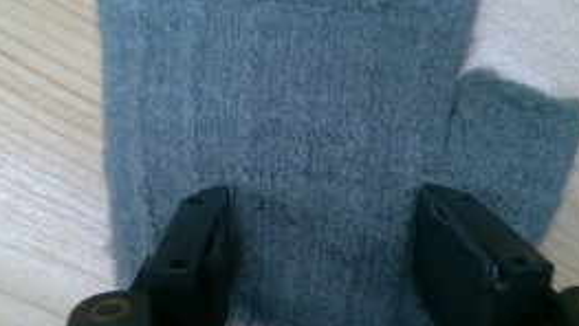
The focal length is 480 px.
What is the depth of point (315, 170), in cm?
9.2
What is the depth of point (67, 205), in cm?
11.9
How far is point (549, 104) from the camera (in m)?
0.106
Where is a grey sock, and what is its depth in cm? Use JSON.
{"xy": [285, 29], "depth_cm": 9.1}
